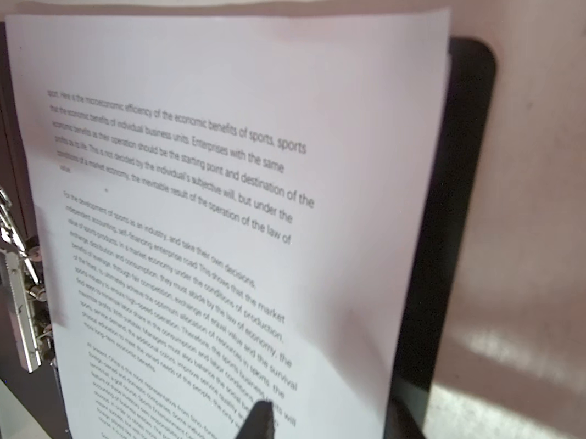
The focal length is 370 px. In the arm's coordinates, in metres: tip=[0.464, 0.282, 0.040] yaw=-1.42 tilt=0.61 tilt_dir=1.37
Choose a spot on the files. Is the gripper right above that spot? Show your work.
Files: at (215, 223)
Spot straight below the gripper: (356, 372)
Error right in the picture ~ -0.053 m
Error up in the picture ~ 0.035 m
Picture right, in the arm's axes = (cos(yaw), sin(yaw)) = (cos(-1.42), sin(-1.42)) = (0.150, -0.989)
Picture up, in the arm's axes = (-sin(yaw), cos(yaw)) = (0.989, 0.150)
Move = error right * picture right + error up * picture up = -0.053 * (0.150, -0.989) + 0.035 * (0.989, 0.150) = (0.027, 0.058) m
Target = tip + move = (0.464, 0.282) + (0.027, 0.058) = (0.491, 0.340) m
Length of the move = sqrt(0.027**2 + 0.058**2) = 0.064 m
Lined up (within 0.02 m)? 0.064 >= 0.02, so no
